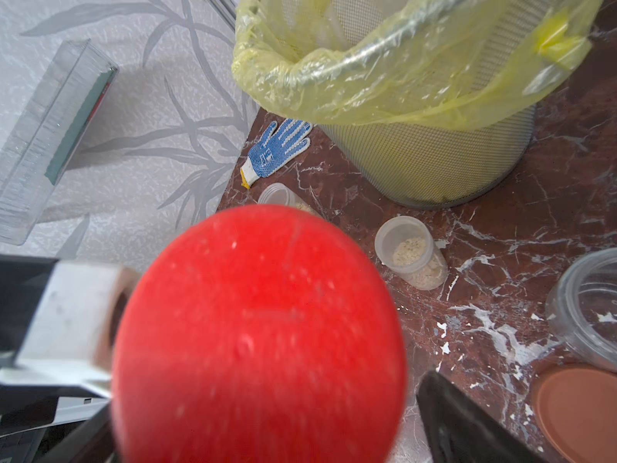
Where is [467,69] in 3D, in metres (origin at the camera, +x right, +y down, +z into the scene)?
(0.103, -0.099, 0.180)

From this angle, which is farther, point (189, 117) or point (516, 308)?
point (189, 117)

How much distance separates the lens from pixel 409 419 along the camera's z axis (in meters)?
0.33

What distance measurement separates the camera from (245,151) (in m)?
0.70

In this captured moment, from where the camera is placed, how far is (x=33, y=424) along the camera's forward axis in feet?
0.54

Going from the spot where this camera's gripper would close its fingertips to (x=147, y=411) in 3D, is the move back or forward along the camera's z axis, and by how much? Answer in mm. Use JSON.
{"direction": "back", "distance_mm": 47}

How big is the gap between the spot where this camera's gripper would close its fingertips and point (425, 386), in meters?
0.05

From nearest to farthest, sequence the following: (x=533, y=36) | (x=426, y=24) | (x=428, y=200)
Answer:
(x=426, y=24) → (x=533, y=36) → (x=428, y=200)

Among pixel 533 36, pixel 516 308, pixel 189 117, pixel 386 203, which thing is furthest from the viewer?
pixel 189 117

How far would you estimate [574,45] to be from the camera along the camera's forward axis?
18.3cm

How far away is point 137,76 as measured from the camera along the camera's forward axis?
567 mm

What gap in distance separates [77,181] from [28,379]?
2.109ft

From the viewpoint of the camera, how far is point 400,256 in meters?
0.28

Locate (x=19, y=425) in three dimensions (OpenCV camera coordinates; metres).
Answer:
(-0.195, 0.122, 0.158)

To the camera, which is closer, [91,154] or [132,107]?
[91,154]

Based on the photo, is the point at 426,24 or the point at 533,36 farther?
the point at 533,36

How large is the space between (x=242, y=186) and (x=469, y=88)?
1.801 feet

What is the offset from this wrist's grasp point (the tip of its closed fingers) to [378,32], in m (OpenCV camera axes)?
(0.046, -0.156, 0.056)

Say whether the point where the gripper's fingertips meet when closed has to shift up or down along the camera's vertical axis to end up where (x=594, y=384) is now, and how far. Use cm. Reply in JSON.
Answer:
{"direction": "down", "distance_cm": 7.8}

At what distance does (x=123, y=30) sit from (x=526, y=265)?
0.81 metres

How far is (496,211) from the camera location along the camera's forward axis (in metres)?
0.35

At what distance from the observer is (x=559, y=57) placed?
18.8 cm

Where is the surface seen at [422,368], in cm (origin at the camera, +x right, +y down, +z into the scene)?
(14.1, 16.0, 33.9)

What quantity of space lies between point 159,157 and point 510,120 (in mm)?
691

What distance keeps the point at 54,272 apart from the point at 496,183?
0.42 meters

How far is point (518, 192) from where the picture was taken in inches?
13.54

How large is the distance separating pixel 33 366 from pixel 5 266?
0.100 feet
